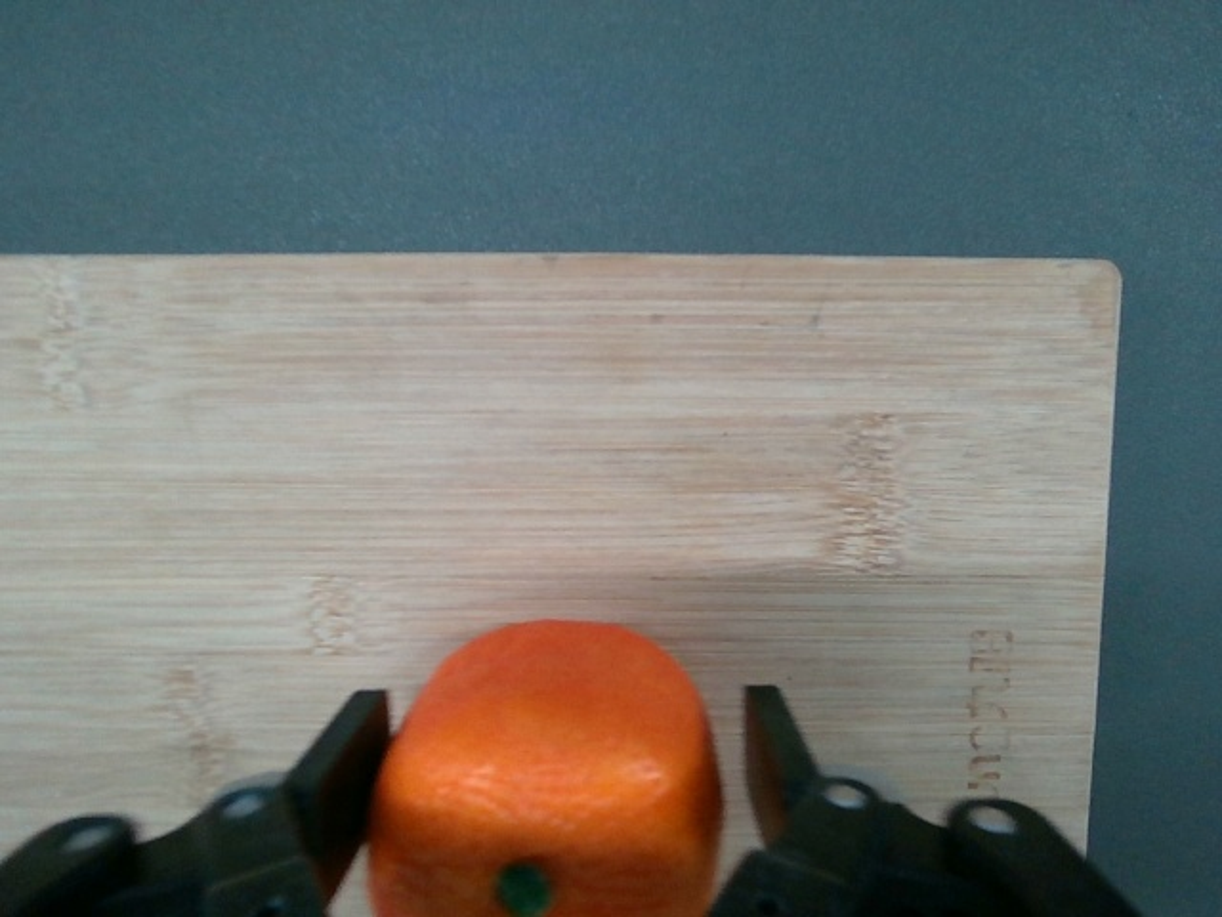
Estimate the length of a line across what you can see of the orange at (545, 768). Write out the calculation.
Actual size ≈ 5.8 cm
Endpoints: (380, 768), (718, 768)
Size in the image = 718 - 380 = 338 px
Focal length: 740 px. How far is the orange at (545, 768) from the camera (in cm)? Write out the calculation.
Distance from the camera = focal length * actual size / size in the image = 740 * 5.8 / 338 = 12.7 cm
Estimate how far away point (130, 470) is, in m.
0.170
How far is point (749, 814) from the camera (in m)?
0.175
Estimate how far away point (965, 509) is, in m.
0.169
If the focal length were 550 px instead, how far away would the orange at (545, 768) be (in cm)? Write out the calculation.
Distance from the camera = focal length * actual size / size in the image = 550 * 5.8 / 338 = 9.4 cm
